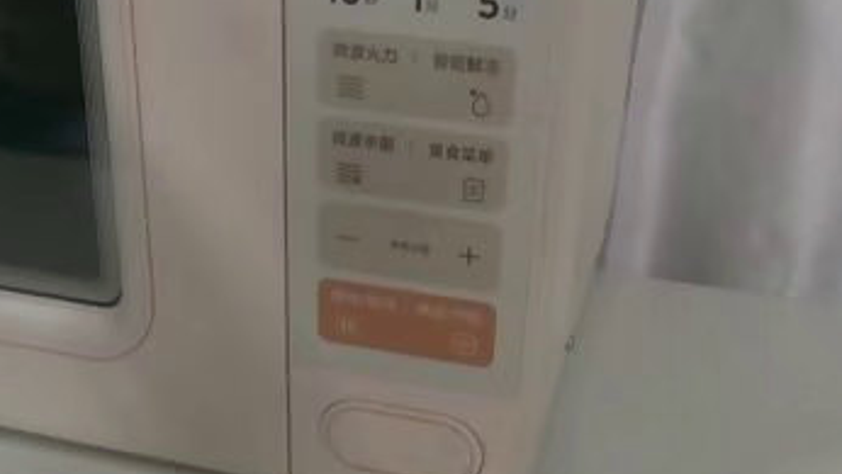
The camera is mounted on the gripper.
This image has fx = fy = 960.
dist the wide pill-shaped cream-white button at (407, 443) to the orange rectangular key at (407, 326)? [centimeters] Answer: about 4.5 cm
How long is the orange rectangular key in actual size? [centimeters] Answer: about 5.8 cm
